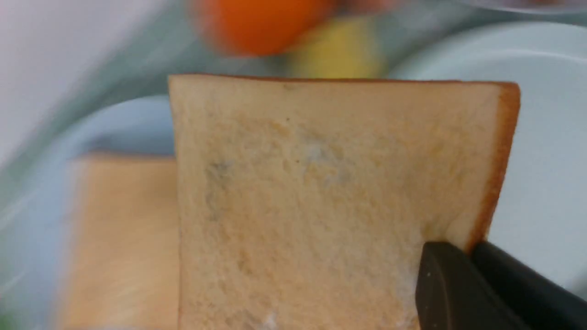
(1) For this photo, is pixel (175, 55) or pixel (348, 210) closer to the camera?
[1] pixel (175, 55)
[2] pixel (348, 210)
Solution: 2
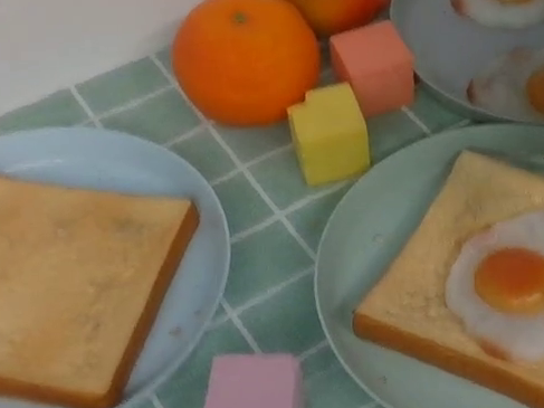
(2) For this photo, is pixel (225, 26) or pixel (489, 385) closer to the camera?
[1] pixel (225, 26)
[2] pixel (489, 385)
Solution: 2
